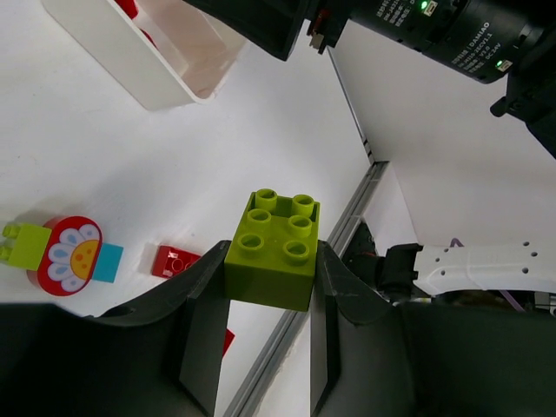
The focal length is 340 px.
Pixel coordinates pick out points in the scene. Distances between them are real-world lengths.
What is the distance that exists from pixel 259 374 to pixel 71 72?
1.350 ft

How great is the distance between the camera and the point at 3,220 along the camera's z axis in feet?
0.845

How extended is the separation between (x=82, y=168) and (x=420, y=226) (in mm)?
778

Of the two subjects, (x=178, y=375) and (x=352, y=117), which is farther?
(x=352, y=117)

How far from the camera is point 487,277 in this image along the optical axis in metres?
0.430

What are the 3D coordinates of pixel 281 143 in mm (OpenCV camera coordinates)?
(6, -100, 505)

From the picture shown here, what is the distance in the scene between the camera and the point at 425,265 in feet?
1.659

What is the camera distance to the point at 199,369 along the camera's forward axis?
0.091 m

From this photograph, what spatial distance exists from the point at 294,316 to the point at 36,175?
385 mm

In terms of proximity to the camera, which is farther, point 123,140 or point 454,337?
point 123,140

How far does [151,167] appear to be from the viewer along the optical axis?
0.349 metres

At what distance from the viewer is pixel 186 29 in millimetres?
347

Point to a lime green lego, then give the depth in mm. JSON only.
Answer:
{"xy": [274, 252], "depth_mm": 123}

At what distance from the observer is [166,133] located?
14.29 inches

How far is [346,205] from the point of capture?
0.645 metres

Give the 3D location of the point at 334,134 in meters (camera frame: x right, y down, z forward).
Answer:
(0.103, -0.140, 0.619)

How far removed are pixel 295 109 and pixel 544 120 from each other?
0.370 m

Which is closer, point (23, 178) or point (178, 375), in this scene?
point (178, 375)
